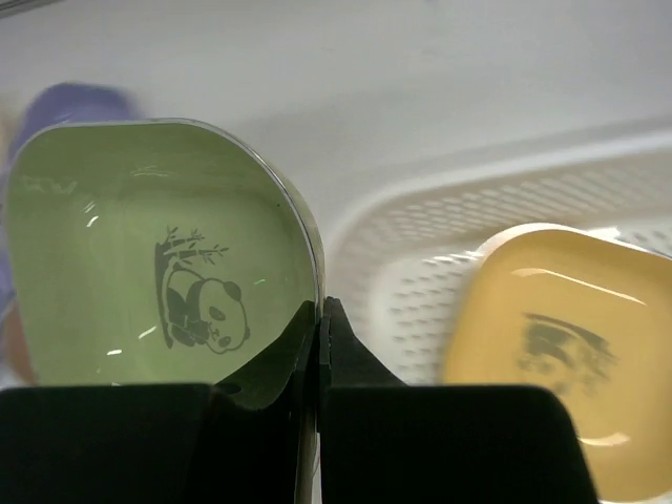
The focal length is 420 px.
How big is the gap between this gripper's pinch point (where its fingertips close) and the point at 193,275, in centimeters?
6.7

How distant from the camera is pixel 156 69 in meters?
0.42

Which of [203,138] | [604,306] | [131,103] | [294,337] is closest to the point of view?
[294,337]

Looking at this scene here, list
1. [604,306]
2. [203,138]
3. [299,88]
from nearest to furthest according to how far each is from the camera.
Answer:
1. [203,138]
2. [604,306]
3. [299,88]

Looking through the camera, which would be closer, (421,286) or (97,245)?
(97,245)

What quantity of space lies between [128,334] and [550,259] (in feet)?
0.85

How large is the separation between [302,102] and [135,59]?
20.4cm

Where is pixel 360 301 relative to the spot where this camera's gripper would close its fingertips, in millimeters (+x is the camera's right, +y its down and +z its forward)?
(23, 17, 173)

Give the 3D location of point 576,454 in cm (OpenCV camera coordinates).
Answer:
(1.8, 1.5, 3.1)

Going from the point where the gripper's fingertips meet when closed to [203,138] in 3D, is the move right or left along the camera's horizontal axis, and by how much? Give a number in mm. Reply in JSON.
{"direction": "left", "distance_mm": 48}

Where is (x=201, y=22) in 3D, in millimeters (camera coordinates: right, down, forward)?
(-140, -237, 418)

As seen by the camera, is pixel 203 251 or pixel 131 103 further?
pixel 131 103

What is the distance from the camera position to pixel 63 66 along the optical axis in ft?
1.51

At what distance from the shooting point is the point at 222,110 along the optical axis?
39.2 cm

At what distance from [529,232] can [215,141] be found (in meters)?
0.22

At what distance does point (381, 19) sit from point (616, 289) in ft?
0.95

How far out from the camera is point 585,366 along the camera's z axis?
26.7cm

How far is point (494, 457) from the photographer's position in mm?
30

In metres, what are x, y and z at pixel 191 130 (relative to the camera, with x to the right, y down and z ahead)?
(-0.057, -0.048, 0.160)

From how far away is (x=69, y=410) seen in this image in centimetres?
3.2

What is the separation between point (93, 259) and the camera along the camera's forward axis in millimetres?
189

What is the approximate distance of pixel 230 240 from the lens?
17.6 centimetres

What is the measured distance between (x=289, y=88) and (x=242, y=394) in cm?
35.5

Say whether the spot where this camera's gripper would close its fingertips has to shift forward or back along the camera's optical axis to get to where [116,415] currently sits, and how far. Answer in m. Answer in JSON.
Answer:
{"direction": "back", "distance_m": 0.117}

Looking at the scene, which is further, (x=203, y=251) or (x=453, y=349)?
(x=453, y=349)

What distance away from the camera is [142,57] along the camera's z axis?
1.414 ft

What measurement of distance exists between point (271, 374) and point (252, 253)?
9.7cm
